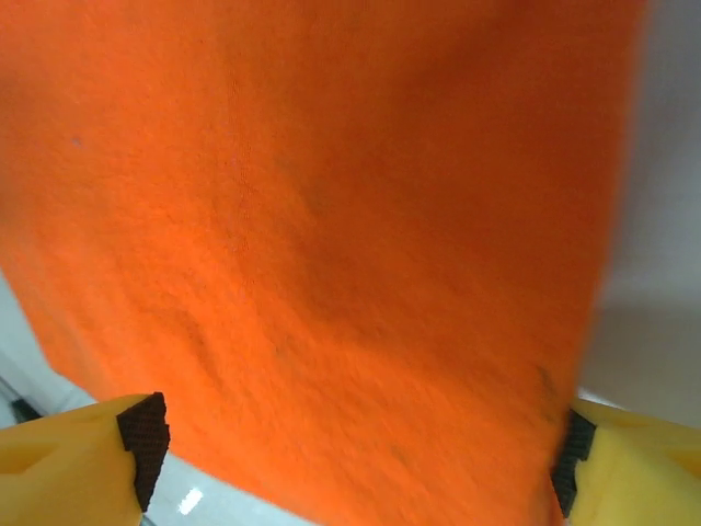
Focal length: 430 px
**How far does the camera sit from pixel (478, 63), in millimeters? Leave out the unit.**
80

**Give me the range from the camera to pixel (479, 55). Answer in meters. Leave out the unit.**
0.080

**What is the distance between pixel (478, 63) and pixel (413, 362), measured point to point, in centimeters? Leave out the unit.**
7.3

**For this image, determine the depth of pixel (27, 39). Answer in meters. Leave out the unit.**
0.156

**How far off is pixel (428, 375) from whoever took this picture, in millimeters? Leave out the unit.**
113

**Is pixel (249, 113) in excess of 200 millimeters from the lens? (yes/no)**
No

